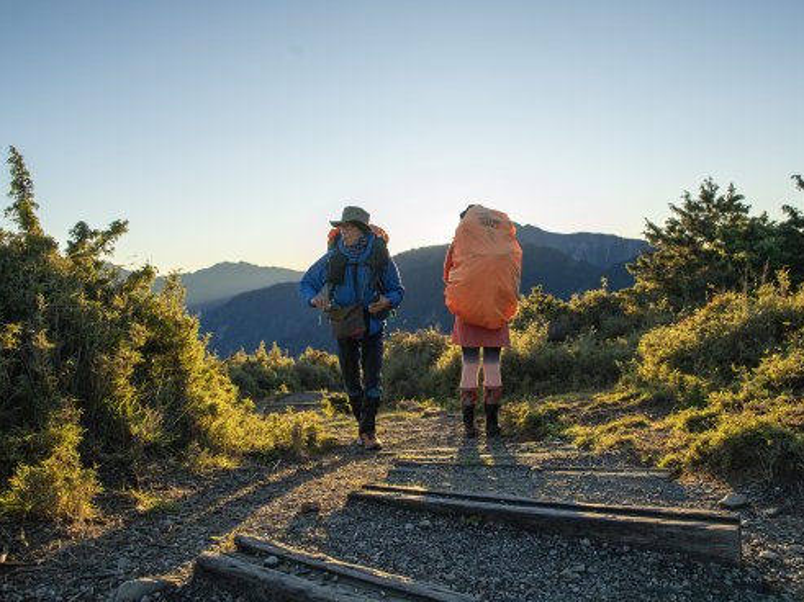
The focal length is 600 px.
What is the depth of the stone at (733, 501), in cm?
384.0
